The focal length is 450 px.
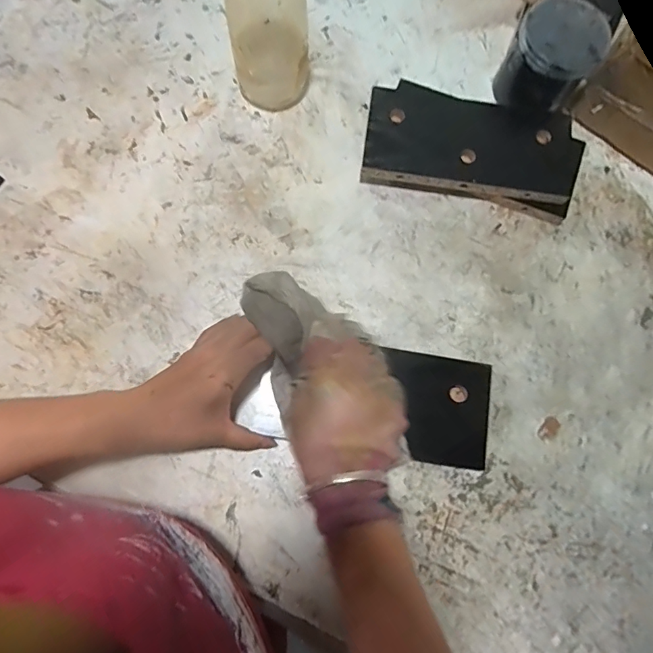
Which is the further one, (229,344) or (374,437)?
(229,344)

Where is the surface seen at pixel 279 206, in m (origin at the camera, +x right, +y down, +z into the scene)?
(-0.049, -0.123, 0.456)

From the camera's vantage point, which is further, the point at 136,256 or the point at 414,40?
the point at 414,40

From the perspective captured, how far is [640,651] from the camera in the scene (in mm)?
387

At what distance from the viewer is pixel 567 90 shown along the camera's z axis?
463mm

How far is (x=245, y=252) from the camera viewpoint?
1.454 feet

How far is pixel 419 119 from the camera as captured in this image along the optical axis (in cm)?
46.0

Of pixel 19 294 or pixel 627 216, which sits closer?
pixel 19 294

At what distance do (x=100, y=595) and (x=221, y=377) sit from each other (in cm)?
18.1

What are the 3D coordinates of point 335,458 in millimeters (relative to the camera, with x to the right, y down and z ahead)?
(6, 92, 309)

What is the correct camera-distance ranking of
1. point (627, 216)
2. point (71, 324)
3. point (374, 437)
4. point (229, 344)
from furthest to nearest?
point (627, 216) > point (71, 324) > point (229, 344) > point (374, 437)

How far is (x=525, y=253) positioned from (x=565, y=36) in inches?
8.07

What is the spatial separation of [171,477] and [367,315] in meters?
0.231

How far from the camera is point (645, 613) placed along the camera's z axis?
1.296 ft

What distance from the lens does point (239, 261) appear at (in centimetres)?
44.1

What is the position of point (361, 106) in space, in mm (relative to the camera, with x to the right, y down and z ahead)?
(38, -242, 488)

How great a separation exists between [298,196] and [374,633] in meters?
0.376

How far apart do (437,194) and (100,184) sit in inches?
13.79

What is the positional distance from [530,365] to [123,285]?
401 mm

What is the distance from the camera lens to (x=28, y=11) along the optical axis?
49.7 centimetres

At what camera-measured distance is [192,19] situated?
19.71 inches

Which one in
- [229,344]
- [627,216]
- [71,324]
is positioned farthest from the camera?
[627,216]

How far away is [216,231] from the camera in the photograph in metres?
0.445
